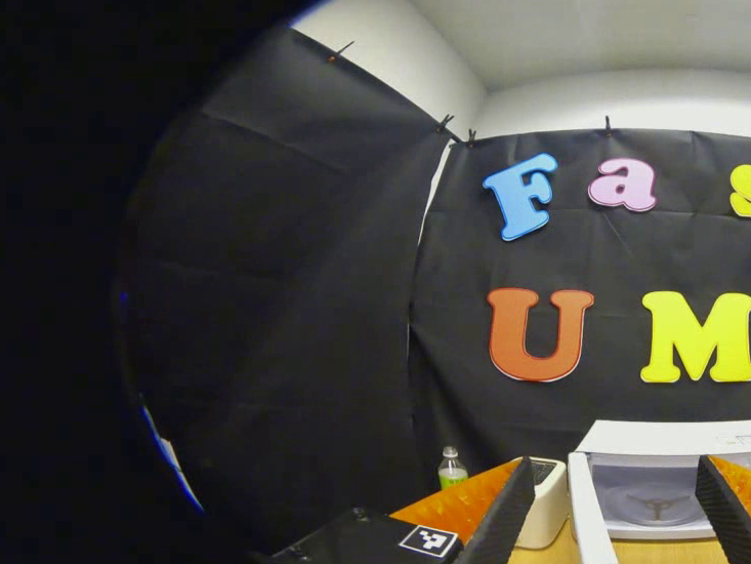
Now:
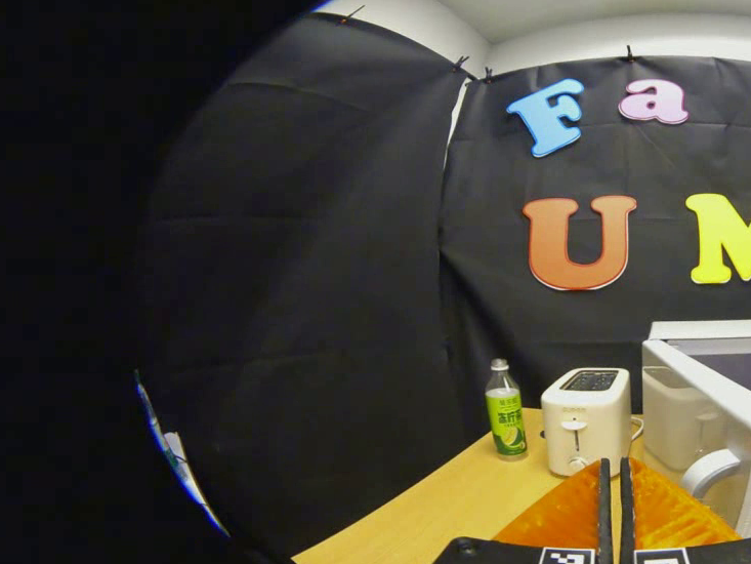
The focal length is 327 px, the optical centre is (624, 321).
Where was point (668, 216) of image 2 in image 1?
[623, 314]
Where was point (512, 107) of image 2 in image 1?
[488, 181]
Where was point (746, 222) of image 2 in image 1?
[700, 321]
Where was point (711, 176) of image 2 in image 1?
[671, 271]
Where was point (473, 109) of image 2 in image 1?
[453, 176]
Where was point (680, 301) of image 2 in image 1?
[629, 398]
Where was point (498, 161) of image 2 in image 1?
[470, 239]
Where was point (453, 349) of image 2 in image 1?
[418, 418]
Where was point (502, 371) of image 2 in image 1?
[452, 457]
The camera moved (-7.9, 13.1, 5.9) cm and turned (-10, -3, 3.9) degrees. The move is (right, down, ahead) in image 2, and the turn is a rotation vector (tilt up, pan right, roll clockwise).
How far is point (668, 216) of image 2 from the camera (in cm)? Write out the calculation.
Match in image 1: (623, 314)
Lens distortion: too large to triangulate
Depth ≈ 83.2 cm
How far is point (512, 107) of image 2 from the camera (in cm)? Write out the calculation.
Match in image 1: (488, 181)
Lens distortion: too large to triangulate
Depth ≈ 80.3 cm
